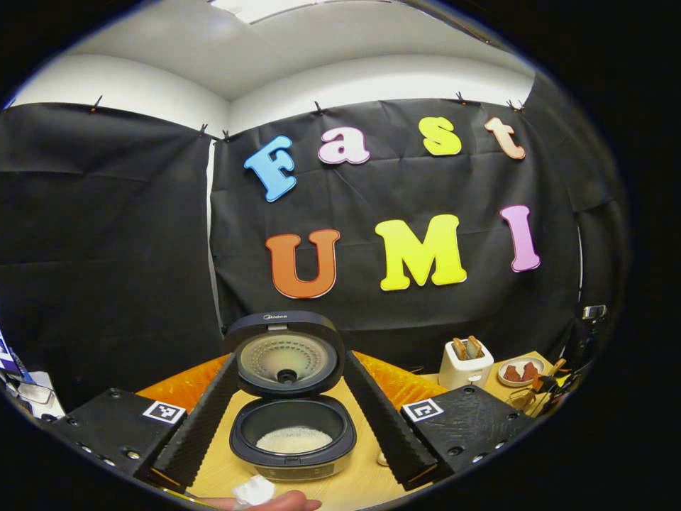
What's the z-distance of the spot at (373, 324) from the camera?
Close to 78.9 cm.

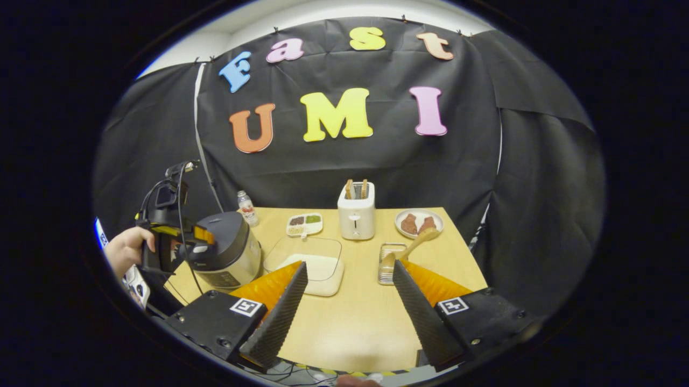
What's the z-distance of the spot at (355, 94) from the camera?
Close to 75.5 cm.

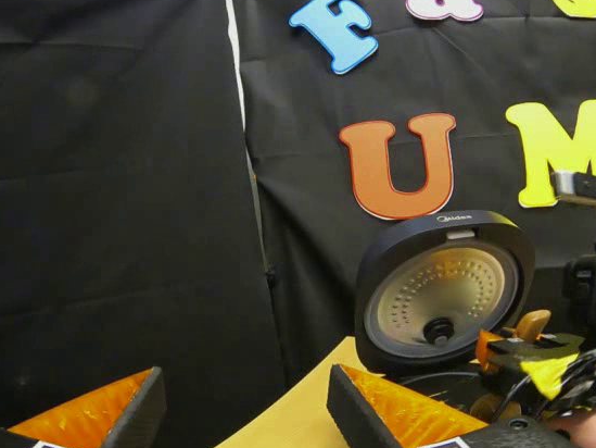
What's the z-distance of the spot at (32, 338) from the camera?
Close to 55.8 cm.

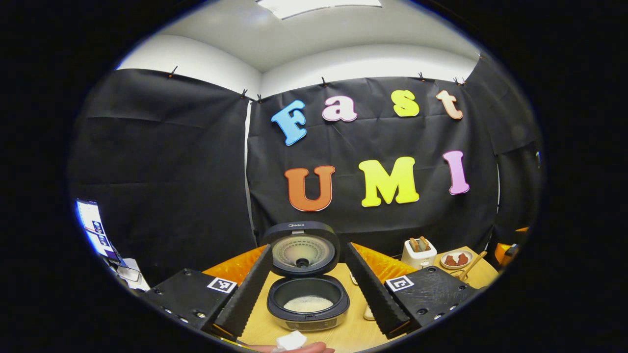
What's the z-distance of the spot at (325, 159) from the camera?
Close to 93.7 cm.

